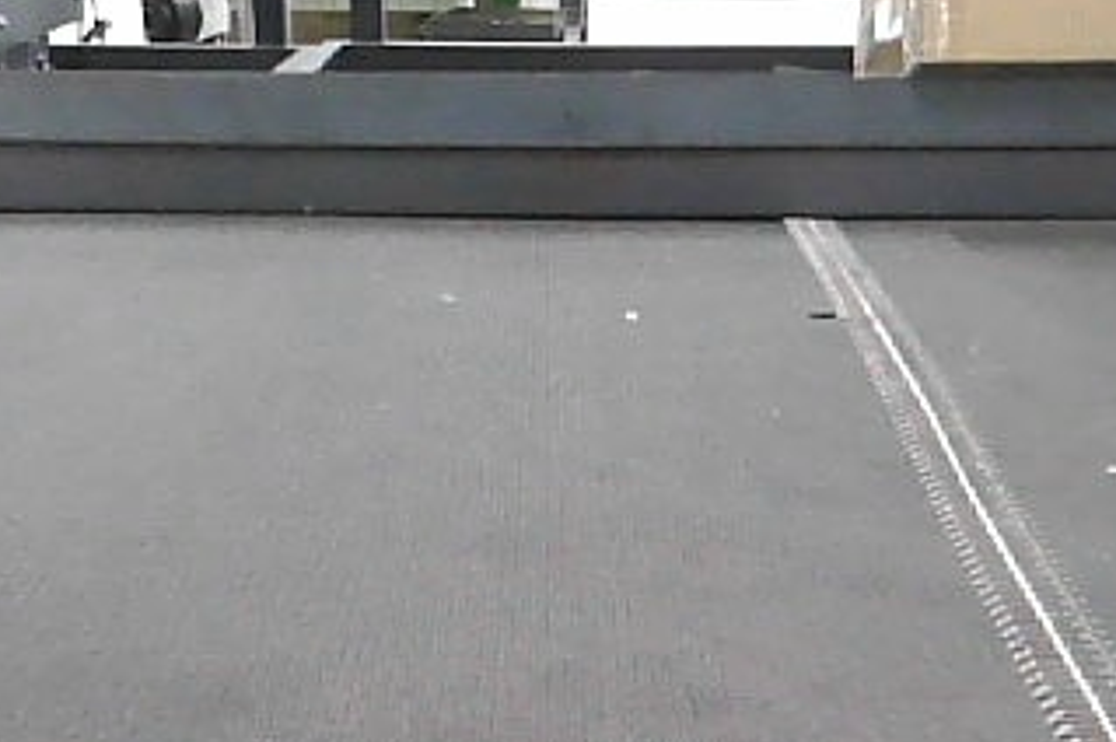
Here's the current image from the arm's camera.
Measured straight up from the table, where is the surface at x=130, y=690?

0cm.

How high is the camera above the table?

22cm.

